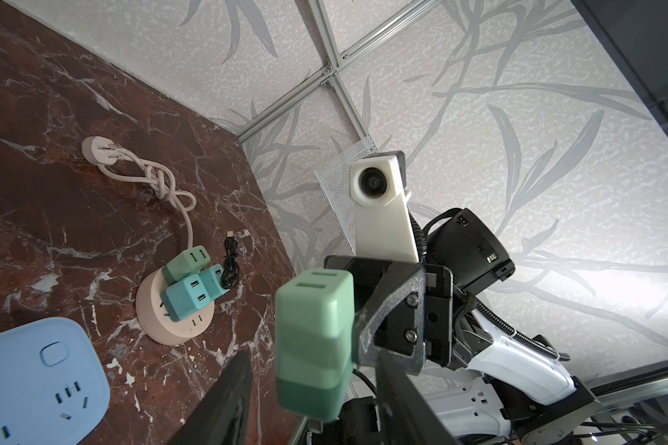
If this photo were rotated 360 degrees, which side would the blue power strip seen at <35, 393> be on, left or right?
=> left
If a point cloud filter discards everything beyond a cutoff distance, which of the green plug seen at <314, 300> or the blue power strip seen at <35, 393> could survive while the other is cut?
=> the green plug
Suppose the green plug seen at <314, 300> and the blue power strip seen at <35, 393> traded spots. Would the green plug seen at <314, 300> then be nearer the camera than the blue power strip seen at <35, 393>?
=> no
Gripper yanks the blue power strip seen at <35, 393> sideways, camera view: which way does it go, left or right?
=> right
